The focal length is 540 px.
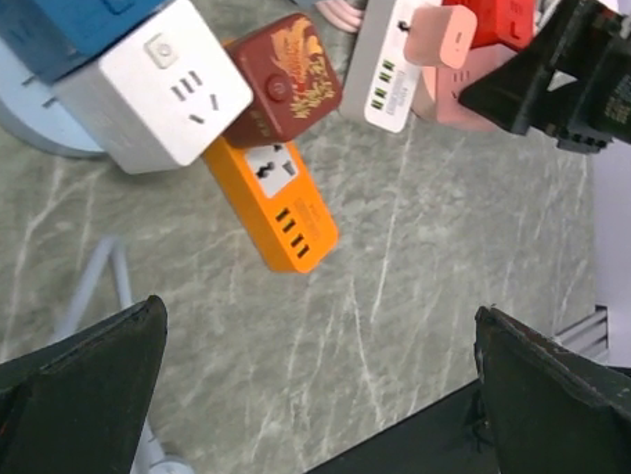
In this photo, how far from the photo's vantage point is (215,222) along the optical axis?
372mm

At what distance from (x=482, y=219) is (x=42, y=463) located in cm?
55.2

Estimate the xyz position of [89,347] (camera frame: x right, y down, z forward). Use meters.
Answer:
(-0.045, 0.022, 0.110)

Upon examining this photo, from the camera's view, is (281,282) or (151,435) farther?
(281,282)

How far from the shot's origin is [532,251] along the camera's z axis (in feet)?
2.192

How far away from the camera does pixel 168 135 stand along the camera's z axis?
25.2 cm

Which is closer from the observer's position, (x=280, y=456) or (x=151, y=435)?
(x=151, y=435)

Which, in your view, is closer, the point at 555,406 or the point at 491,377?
the point at 555,406

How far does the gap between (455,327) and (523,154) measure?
236mm

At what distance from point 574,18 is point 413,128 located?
0.586 feet

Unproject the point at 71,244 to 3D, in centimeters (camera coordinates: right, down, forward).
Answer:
(-13.8, 0.4, 31.1)

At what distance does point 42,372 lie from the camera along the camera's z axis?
0.095 metres

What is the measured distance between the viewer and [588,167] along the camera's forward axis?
77.6 cm

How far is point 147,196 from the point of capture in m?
0.340

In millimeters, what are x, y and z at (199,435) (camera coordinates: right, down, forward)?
(-78, 135, 368)

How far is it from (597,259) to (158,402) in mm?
713

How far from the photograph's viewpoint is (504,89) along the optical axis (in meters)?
0.407

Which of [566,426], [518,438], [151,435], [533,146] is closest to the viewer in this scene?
[566,426]

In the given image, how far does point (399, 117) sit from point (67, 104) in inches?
10.18

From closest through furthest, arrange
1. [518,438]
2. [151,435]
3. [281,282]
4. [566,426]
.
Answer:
1. [566,426]
2. [518,438]
3. [151,435]
4. [281,282]

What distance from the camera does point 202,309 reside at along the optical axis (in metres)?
0.367

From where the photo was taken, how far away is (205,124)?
266mm

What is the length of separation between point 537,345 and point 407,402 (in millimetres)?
432
